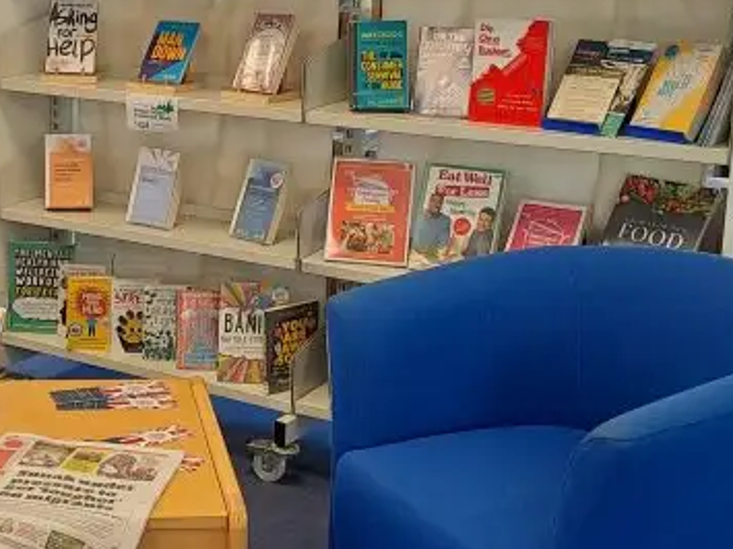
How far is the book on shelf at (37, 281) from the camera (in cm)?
414.5
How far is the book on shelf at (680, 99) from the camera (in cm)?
311.1
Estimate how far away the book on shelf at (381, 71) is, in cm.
348.8
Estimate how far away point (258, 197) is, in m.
3.730
